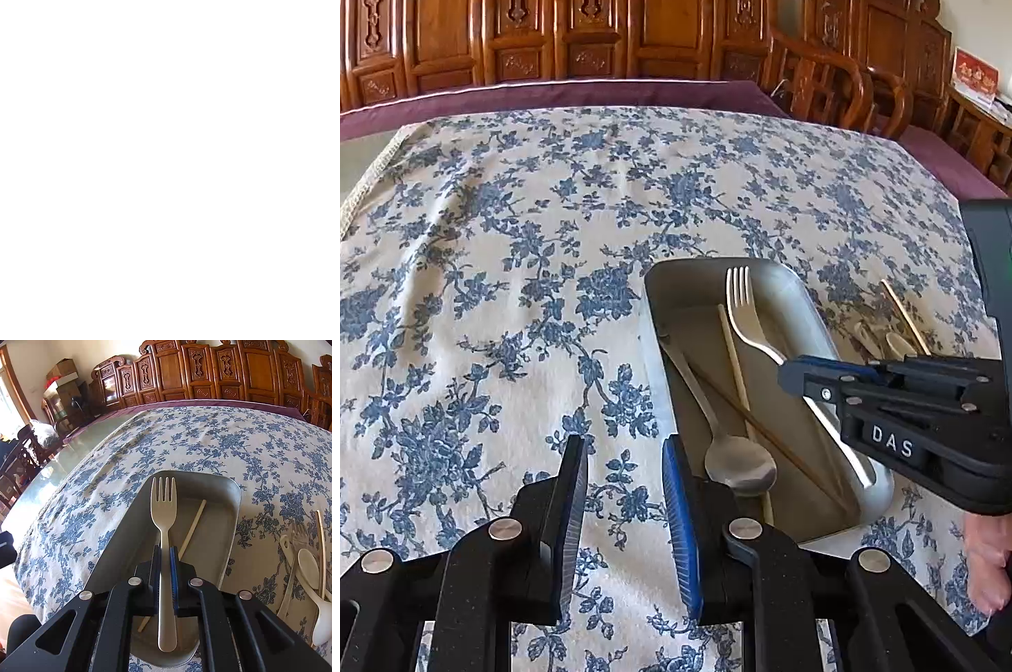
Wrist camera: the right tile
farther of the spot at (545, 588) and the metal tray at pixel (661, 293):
metal tray at pixel (661, 293)
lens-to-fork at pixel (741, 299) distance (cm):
32.5
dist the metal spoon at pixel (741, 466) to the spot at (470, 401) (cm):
18.7
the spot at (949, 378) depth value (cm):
17.8
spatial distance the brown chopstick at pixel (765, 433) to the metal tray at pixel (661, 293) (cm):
12.9
